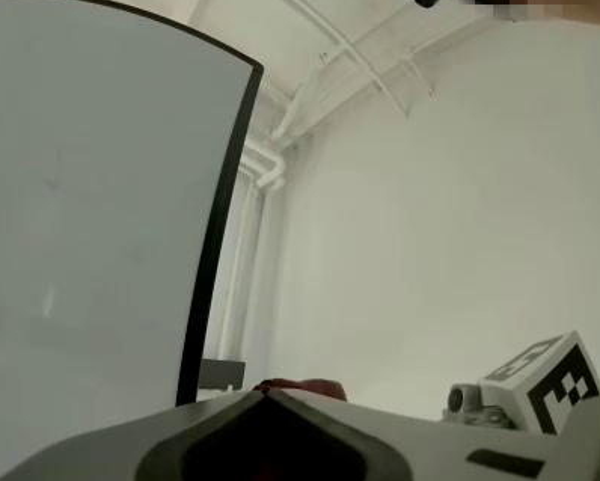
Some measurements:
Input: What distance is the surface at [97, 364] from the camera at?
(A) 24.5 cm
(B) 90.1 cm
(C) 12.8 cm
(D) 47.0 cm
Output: C
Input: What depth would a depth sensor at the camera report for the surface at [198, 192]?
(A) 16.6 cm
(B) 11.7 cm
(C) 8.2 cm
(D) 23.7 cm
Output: D
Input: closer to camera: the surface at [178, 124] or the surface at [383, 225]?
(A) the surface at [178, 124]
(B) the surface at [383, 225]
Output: A
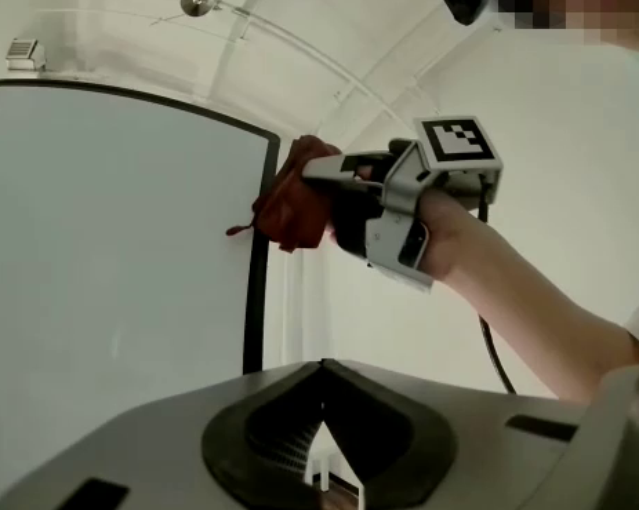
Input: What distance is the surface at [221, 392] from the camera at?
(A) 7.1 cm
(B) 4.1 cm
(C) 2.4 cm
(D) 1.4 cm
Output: A
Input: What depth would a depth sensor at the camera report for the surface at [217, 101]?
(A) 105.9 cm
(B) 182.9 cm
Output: B
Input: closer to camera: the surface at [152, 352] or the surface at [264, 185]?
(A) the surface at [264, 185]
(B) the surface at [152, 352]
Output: B
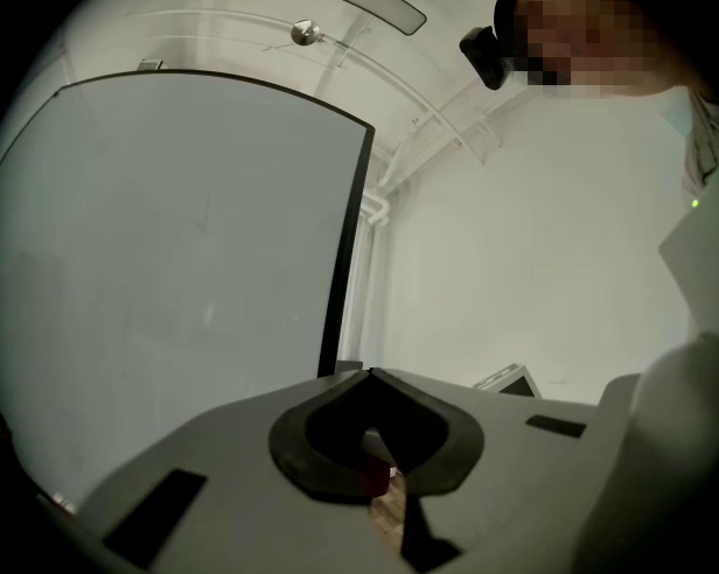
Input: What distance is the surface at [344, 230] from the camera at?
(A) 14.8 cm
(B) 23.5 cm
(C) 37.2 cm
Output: B
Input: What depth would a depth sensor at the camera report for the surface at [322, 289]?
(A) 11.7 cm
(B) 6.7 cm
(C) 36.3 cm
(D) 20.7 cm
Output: D
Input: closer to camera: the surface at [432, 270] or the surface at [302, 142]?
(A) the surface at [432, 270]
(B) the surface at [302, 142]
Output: B
